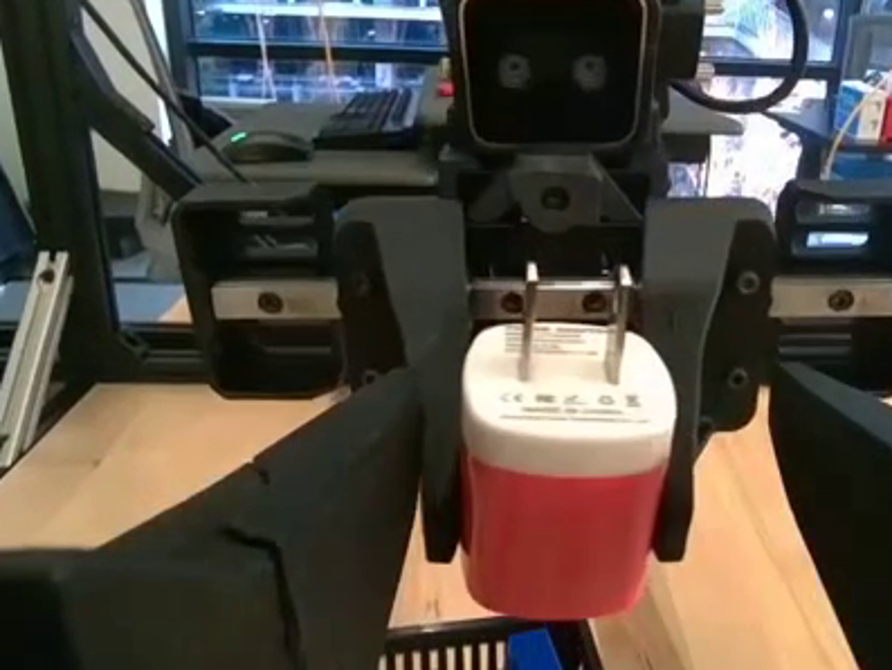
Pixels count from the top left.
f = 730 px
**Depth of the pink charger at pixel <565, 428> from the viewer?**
Roughly 3.6 inches.

